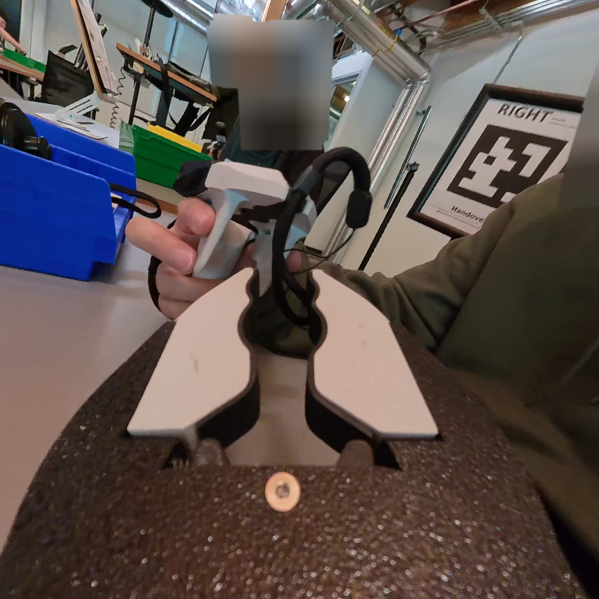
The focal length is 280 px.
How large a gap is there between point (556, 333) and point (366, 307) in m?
0.294

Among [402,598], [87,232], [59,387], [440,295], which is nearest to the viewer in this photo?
[402,598]

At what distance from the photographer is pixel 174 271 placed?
7.24 inches

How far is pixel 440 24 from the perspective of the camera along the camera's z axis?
3415 mm

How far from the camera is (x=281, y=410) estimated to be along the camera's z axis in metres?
0.233

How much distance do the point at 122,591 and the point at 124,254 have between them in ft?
1.235

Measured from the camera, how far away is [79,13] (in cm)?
72.4

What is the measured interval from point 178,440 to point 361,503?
0.038m

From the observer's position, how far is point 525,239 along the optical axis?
0.318m

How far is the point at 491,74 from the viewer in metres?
2.888

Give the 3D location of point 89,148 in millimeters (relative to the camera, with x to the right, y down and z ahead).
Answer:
(-280, -200, 360)

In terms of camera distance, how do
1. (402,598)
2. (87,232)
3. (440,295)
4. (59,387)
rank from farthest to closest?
(440,295), (87,232), (59,387), (402,598)

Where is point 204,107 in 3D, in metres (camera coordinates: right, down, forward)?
(-0.993, -1.985, 2.859)

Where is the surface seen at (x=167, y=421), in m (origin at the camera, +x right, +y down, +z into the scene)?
(-0.030, 0.027, 0.063)

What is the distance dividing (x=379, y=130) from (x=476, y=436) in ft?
15.173

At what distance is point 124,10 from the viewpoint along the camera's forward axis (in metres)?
4.667

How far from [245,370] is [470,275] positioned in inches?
14.17

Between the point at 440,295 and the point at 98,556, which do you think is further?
the point at 440,295

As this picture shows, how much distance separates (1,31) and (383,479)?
17.951 feet

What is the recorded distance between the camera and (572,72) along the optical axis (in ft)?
7.663

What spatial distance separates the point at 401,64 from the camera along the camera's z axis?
3268 millimetres

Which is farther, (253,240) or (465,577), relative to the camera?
(253,240)

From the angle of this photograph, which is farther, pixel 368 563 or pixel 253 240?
pixel 253 240
